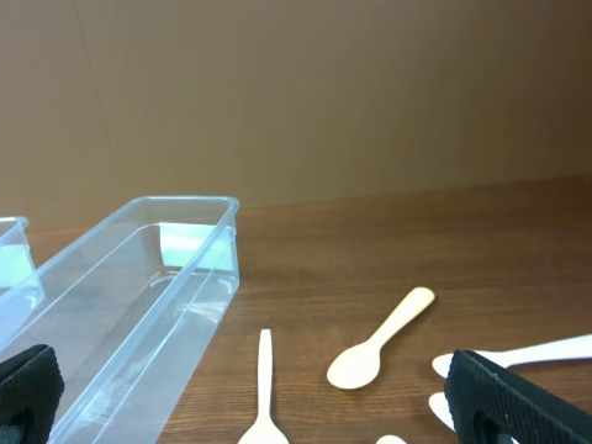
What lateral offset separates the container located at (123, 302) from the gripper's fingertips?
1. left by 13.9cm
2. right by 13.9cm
1. left by 13.9cm
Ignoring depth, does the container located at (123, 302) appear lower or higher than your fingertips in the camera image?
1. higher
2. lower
1. higher
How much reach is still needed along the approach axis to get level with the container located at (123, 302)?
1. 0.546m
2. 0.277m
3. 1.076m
2. 0.277m
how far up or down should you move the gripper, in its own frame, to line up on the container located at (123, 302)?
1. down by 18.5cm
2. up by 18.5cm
1. down by 18.5cm
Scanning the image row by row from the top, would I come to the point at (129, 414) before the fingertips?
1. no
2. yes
1. no
